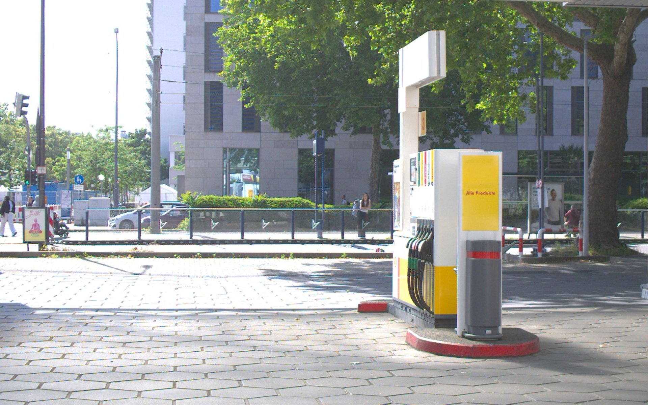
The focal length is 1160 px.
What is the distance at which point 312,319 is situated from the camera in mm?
13775

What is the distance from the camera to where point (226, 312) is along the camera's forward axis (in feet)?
48.2

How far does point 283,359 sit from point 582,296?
8191 millimetres

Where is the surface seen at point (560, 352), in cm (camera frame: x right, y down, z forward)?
(228, 146, 1105)

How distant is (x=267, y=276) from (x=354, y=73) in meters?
39.9

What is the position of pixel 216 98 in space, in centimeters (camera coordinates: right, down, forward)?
(-705, -661, 7717)

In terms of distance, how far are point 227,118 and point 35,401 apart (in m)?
69.6

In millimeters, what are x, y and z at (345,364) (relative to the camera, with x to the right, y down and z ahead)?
(205, 1442, 10116)

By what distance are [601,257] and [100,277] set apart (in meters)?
12.5

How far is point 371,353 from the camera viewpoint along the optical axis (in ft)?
35.6

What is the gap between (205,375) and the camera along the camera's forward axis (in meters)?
9.39

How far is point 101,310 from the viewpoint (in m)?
14.6

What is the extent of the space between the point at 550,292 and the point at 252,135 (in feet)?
196

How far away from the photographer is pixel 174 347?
1113 cm

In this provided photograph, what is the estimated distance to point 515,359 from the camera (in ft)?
34.1

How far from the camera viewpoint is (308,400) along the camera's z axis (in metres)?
8.15

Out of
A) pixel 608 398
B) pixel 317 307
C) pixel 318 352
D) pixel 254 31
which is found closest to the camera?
pixel 608 398

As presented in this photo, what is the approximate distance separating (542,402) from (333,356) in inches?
111

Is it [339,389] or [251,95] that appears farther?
[251,95]

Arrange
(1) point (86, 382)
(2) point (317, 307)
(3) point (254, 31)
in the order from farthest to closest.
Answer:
(3) point (254, 31)
(2) point (317, 307)
(1) point (86, 382)

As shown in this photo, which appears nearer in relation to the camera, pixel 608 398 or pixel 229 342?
pixel 608 398

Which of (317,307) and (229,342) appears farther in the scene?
(317,307)

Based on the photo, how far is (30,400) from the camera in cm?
806
